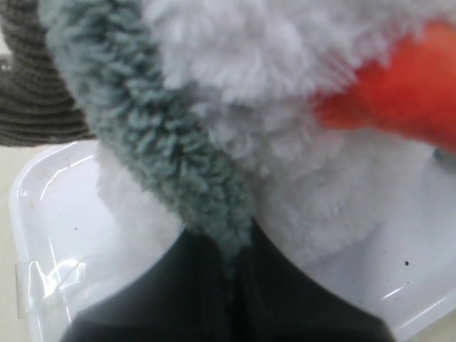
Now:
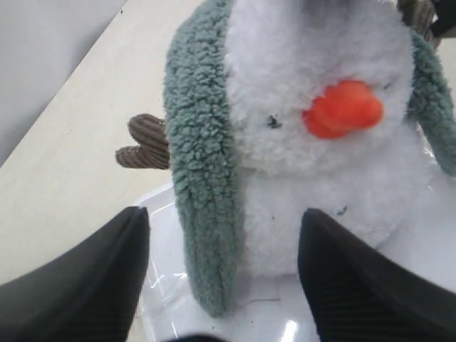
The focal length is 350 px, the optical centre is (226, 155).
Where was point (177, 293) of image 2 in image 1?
[81, 280]
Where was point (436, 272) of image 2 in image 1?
[422, 243]
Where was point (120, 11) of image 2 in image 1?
out of view
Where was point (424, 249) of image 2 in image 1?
[407, 213]
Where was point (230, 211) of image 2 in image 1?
moved
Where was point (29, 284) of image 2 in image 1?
on the gripper
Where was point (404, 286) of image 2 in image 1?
on the gripper
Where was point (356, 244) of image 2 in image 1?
on the gripper
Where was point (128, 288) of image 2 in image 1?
on the gripper
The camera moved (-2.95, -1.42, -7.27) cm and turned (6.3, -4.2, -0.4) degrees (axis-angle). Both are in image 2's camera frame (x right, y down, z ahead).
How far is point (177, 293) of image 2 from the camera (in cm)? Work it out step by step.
In image 1: (81, 280)
Lens distortion: small
Without the rotation = (81, 280) rotated by (-6.3, 4.2, 0.4) degrees = (103, 320)
Shift in x = 103 - 177 = -74 px
Pixels from centre = 103 - 226 = -123 px
Depth = (focal length * move right - pixels from centre * move ahead) / shift = (350 * (-2.95) - (-123) * (-7.27)) / (-74) = (-1032.5 - 894.21) / (-74) = -1926.71 / (-74) = 26.0 cm
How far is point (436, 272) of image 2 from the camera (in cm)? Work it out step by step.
In image 1: (422, 243)
Lens distortion: small
Without the rotation = (422, 243) rotated by (-6.3, 4.2, 0.4) degrees = (464, 292)
Shift in x = 464 - 436 = 28 px
Pixels from centre = 464 - 226 = 238 px
Depth = (focal length * move right - pixels from centre * move ahead) / shift = (350 * (-2.95) - 238 * (-7.27)) / 28 = (-1032.5 - (-1730.26)) / 28 = 697.76 / 28 = 24.9 cm
